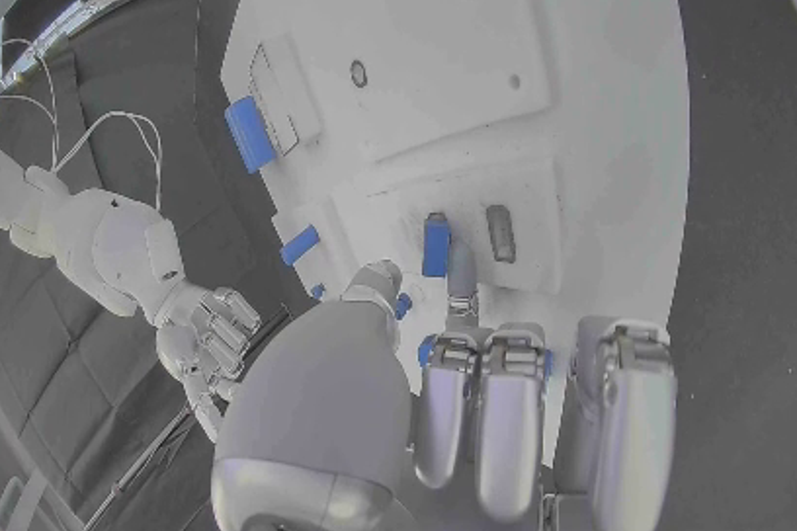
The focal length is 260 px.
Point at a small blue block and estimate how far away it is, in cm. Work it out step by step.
Location: (245, 122)
Opposite edges: (237, 103), (262, 164)
Apparent size = sqrt((262 - 237)**2 + (164 - 103)**2) = 66 px
Actual size ~ 5.7 cm
Depth = focal length * actual size / apparent size = 260 * 5.7 / 66 = 22.5 cm
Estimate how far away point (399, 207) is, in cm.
15.6
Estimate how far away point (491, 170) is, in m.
0.105
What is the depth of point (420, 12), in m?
0.083
